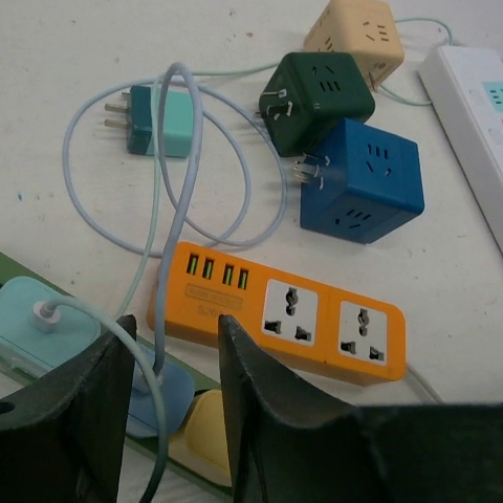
Input: Would a small move of the gripper to the camera's left take it farther from the dark green cube at column 315, row 89?
Output: yes
Input: Which way should I slide the crop box to centre the tan cube at column 355, row 26, right or left?
Output: right
Input: If a finger tracing straight across the picture must touch the tan cube at column 355, row 26 before the teal plug at column 178, row 121, does it start from the left or right?
Output: right
Input: Should I advise someone starting from the dark green cube at column 315, row 89 to search to the left in the image for the teal plug at column 178, row 121?
Output: yes
